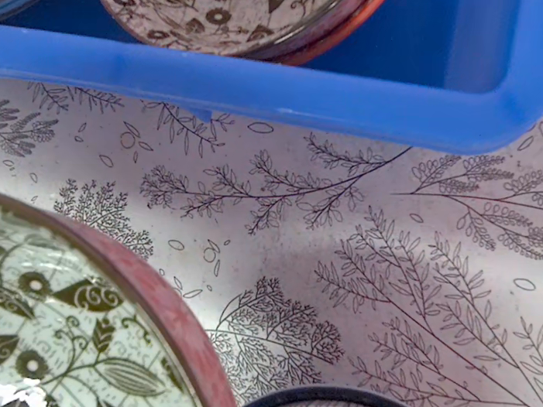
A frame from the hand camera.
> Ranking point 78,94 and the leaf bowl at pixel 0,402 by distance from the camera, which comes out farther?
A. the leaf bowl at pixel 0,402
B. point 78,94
B. point 78,94
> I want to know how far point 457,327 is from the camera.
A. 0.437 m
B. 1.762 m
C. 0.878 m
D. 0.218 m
D. 0.218 m
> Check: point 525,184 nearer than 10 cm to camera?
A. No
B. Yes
A. No
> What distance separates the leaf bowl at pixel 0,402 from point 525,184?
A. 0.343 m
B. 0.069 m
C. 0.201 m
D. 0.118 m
C. 0.201 m
